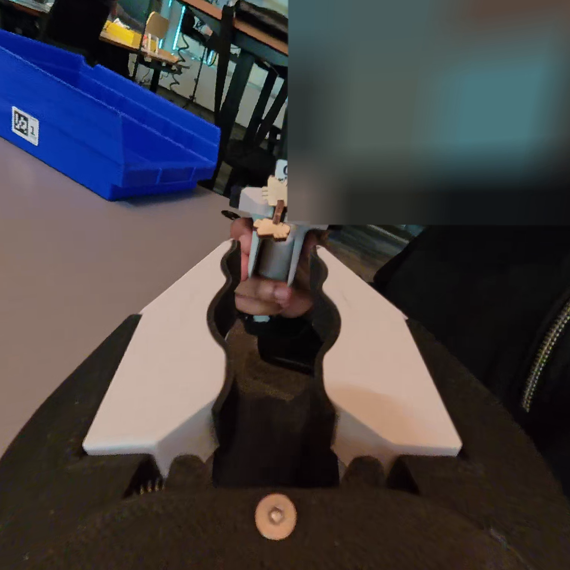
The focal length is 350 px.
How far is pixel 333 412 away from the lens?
0.07 m

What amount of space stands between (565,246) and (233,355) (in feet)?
0.80

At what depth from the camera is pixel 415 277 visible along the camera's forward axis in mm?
307

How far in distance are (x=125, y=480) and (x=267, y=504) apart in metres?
0.03

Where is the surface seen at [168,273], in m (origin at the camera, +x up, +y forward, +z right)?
(0.010, 0.334, -0.113)

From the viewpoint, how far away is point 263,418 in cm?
24.1

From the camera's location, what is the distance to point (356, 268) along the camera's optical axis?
2.79m

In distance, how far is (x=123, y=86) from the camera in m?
0.56

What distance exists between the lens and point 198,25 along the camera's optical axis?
163.8cm

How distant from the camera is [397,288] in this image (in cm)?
31.9

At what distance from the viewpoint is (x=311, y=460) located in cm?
22.7

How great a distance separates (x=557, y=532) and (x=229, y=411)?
0.186 feet

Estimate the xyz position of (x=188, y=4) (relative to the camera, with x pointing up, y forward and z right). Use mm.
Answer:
(1124, 1374, -385)

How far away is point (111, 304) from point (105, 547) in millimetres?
246

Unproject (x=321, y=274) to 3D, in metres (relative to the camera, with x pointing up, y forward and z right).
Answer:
(0.003, 0.121, 0.013)

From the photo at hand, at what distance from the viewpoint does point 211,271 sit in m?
0.11

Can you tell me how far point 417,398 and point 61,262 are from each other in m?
0.30
